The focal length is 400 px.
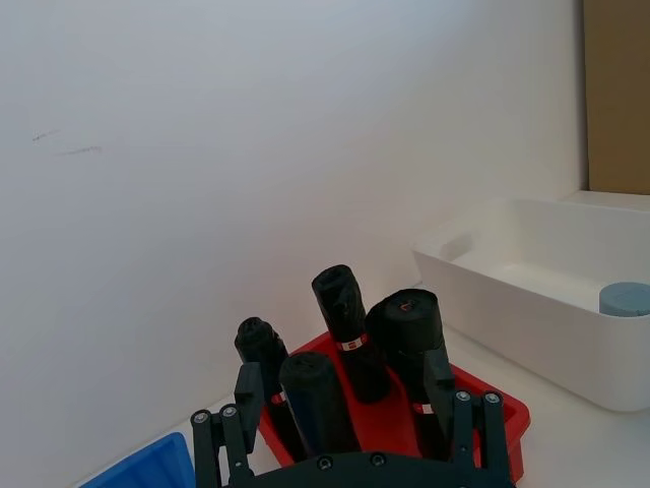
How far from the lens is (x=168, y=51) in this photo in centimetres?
43.5

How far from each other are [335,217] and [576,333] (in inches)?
12.85

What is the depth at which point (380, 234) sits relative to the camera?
616 mm

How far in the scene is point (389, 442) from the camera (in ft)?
1.310

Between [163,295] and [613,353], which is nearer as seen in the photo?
[613,353]

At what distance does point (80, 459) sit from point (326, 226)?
0.410 metres

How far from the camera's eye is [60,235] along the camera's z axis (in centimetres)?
41.4

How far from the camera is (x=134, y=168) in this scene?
438 millimetres

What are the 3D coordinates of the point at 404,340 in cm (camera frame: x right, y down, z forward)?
(6.0, 7.9, 31.2)

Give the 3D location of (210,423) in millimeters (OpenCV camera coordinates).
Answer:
(-45, 72, 155)

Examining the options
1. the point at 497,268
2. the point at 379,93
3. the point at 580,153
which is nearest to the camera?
the point at 379,93

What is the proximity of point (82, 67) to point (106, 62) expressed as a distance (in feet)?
0.074

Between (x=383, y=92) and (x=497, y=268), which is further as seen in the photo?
(x=497, y=268)

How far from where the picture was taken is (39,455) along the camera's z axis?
0.440 meters

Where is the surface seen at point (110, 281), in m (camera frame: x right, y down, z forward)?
(-0.242, 0.048, 0.444)

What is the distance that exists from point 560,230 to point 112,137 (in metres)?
0.561

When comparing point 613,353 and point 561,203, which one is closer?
point 613,353

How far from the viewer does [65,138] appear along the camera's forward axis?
403 mm

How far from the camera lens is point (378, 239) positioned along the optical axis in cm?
61.6

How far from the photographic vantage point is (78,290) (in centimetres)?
43.0

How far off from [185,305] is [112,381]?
0.118 metres

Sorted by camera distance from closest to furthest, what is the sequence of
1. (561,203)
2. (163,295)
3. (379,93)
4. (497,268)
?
1. (163,295)
2. (561,203)
3. (379,93)
4. (497,268)

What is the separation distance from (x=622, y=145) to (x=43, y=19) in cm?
90.2
